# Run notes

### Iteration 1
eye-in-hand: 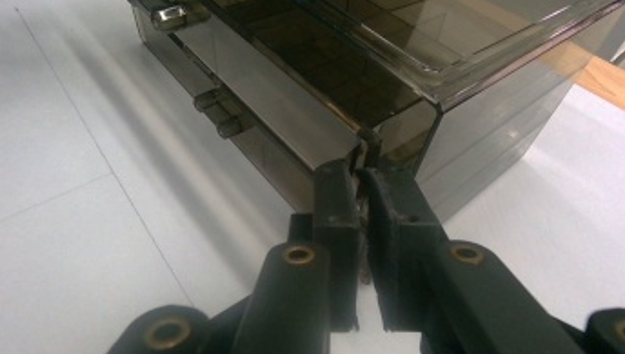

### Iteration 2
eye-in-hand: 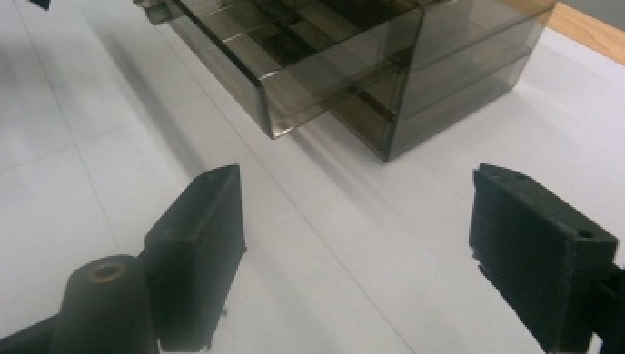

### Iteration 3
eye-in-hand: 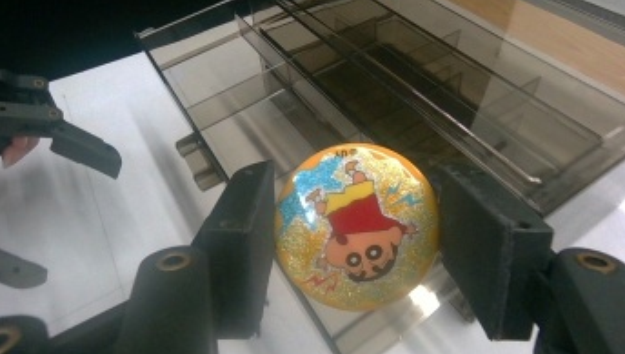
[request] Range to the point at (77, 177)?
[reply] That's 30 centimetres.
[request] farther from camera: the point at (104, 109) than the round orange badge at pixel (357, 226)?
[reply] yes
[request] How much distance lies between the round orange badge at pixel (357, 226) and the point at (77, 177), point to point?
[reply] approx 28 centimetres
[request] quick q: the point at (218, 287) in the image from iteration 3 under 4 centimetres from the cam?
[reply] no
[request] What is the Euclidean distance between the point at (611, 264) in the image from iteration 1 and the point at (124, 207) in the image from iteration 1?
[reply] My estimate is 24 centimetres.
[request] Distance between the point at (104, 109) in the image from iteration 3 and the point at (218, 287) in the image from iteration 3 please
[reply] Approximately 33 centimetres.
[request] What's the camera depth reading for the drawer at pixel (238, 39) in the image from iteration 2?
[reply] It's 33 centimetres away.
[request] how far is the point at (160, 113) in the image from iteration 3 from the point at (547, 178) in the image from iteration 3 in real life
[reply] Around 30 centimetres, point to point.
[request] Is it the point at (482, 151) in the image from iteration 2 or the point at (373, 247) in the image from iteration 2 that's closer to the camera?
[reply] That would be the point at (373, 247) in the image from iteration 2.
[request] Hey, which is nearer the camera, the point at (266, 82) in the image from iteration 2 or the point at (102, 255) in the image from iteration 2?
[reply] The closer one is the point at (266, 82) in the image from iteration 2.
